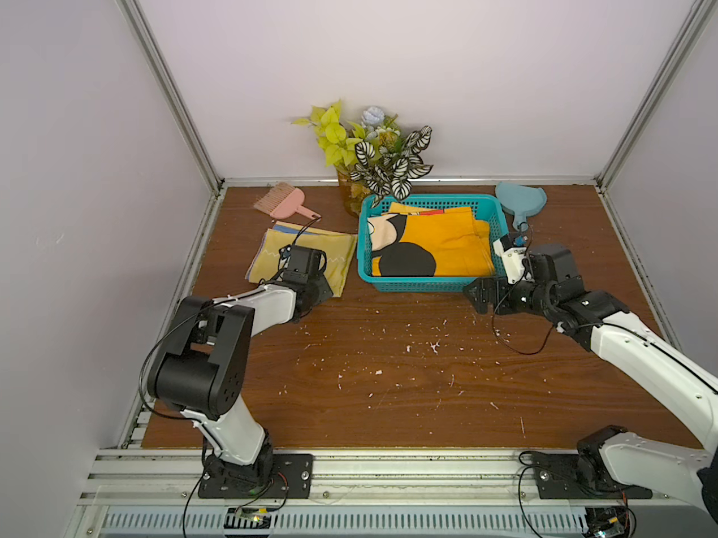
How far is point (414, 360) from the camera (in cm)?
89.4
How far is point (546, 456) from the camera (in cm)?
76.6
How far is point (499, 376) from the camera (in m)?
0.866
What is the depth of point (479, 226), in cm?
104.9
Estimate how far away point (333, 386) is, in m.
0.858
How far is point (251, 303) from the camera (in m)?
0.573
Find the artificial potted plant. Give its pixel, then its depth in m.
(379, 155), 0.932 m
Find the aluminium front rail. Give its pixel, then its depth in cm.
(117, 520), 71.7 cm
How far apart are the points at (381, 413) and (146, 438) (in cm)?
46.2
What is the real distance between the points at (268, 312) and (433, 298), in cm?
47.2
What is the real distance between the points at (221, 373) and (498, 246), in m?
0.519
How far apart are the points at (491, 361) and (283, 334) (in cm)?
46.4
